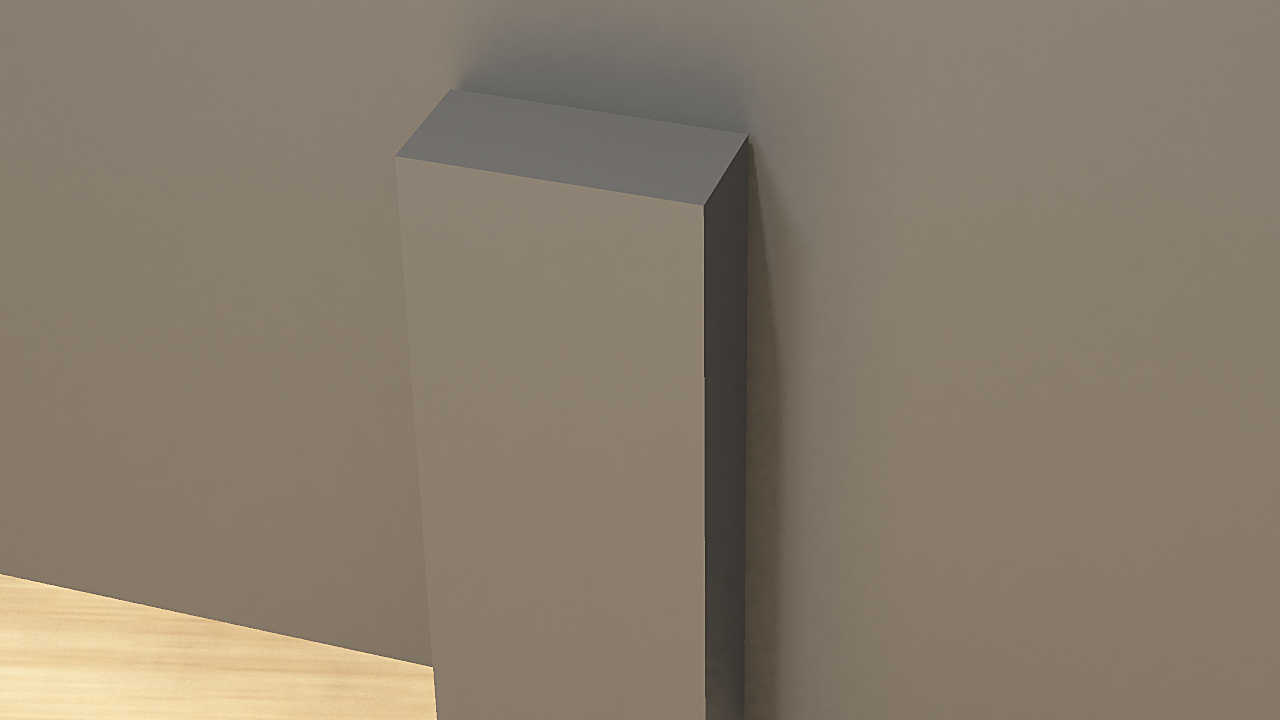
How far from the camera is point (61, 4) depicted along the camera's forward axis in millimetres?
509

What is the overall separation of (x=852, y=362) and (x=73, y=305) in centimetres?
16.0

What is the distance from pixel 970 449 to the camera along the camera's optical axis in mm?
496

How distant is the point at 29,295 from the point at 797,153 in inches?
6.64

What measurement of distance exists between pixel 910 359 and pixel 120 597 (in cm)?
19.4

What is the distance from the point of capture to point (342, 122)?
1.649 ft

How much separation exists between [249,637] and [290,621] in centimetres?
23.0

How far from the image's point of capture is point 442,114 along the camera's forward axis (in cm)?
48.1

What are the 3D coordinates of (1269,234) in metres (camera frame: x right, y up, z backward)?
(0.103, 0.021, -0.453)

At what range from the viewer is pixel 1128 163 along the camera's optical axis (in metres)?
0.454

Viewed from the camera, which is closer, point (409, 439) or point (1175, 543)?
point (1175, 543)

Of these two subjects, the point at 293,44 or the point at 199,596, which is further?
the point at 199,596

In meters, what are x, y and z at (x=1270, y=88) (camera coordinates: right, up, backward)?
(0.100, 0.043, -0.439)

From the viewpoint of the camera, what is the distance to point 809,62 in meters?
0.464

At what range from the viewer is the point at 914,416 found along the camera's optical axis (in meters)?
0.496

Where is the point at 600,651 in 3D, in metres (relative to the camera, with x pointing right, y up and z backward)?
(-0.007, -0.054, -0.516)

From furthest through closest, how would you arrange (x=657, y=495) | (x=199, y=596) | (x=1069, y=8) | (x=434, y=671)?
(x=199, y=596) → (x=434, y=671) → (x=657, y=495) → (x=1069, y=8)

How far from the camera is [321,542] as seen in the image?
0.562 m

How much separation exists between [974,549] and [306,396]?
13.4cm

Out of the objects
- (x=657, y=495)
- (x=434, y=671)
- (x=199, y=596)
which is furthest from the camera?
(x=199, y=596)

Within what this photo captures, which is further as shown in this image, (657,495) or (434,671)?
(434,671)

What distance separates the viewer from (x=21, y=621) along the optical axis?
81.0cm

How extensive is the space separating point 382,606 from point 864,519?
0.110 m
